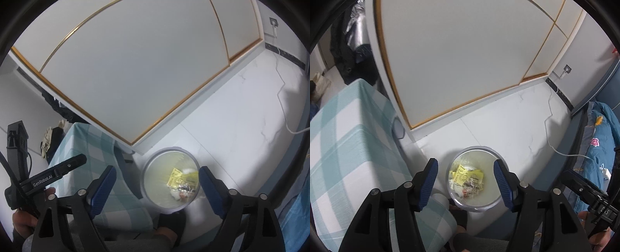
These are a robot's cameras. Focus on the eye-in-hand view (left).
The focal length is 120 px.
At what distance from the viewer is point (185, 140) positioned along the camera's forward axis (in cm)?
61.5

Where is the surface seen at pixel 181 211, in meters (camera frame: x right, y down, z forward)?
(0.103, 0.332, 0.428)

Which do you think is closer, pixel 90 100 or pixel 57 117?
pixel 90 100

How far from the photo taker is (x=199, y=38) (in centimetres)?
37.2

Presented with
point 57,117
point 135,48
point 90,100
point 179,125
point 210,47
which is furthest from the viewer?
point 57,117

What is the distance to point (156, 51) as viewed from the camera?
35.7 centimetres

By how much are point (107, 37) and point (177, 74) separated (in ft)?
1.049

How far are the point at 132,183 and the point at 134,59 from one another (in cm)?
51.1

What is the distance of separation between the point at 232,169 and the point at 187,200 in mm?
240

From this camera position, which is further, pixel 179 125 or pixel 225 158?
pixel 179 125

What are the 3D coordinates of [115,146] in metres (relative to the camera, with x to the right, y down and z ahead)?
(-0.219, 0.062, 0.590)

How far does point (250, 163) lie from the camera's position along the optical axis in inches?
15.93

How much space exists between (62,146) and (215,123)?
2.440 feet

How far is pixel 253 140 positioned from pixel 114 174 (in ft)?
1.953

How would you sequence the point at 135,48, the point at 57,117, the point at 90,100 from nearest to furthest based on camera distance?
the point at 135,48 → the point at 90,100 → the point at 57,117

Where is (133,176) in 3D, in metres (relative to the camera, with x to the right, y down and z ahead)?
(-0.142, 0.248, 0.663)

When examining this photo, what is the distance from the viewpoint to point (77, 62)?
257 millimetres

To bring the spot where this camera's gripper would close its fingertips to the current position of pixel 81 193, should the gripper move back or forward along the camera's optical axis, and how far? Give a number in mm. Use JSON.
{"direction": "back", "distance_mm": 62}

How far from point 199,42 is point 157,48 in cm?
20.9

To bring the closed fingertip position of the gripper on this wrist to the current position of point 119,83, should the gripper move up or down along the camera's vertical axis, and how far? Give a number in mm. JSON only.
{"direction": "up", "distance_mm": 217}

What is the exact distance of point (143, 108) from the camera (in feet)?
1.653

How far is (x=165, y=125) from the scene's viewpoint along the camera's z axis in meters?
0.634

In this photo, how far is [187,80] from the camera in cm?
50.8

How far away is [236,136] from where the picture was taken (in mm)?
489

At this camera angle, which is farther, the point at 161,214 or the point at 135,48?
the point at 161,214

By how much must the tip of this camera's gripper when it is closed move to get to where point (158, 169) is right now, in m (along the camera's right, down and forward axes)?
(0.003, 0.092, 0.293)

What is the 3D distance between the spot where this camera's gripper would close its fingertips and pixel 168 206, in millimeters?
264
